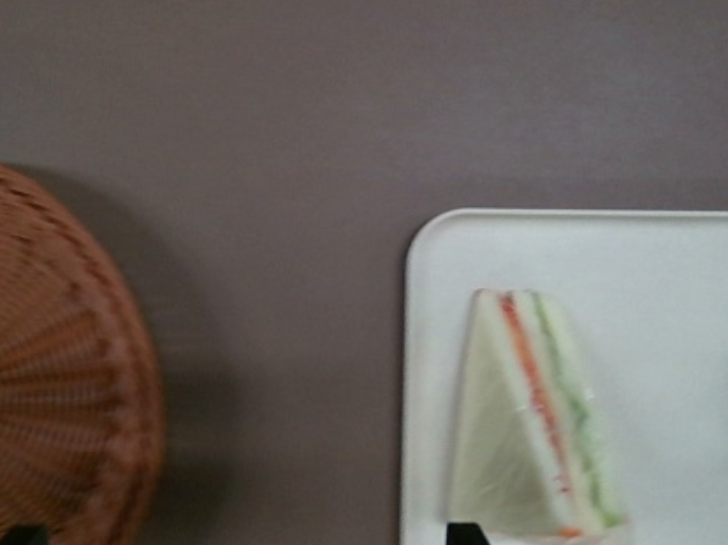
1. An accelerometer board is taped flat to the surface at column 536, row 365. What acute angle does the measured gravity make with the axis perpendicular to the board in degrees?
47
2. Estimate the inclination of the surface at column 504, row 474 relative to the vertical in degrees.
17
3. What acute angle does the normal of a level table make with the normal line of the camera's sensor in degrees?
4
